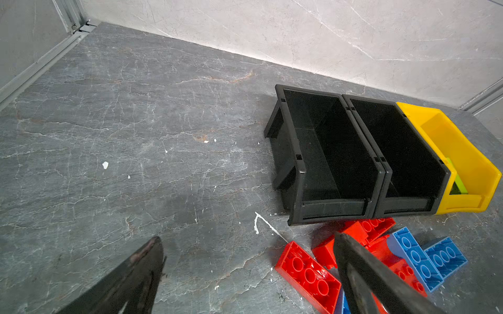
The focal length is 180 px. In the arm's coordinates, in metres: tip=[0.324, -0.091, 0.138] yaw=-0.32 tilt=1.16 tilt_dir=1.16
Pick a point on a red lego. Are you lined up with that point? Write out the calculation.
Red lego: at (297, 267)
Going straight down, the gripper lands at: (224, 278)
Offset right in the image ≈ 0.079 m
Offset up in the image ≈ 0.009 m
Image right, in the arm's axes = (cos(yaw), sin(yaw)) = (cos(-0.32), sin(-0.32)) = (0.949, -0.315)
Image up, in the arm's axes = (-sin(yaw), cos(yaw)) = (0.315, 0.949)
Move = offset right · image right + offset up · image up = 0.079 · (0.949, -0.315) + 0.009 · (0.315, 0.949) = (0.078, -0.016) m
Goal = tip + move = (0.324, -0.091) + (0.078, -0.016) = (0.402, -0.107) m
Distance to move = √(0.078² + (-0.016)²) = 0.080 m
Lined up (within 0.02 m)? 0.080 ≥ 0.02, so no
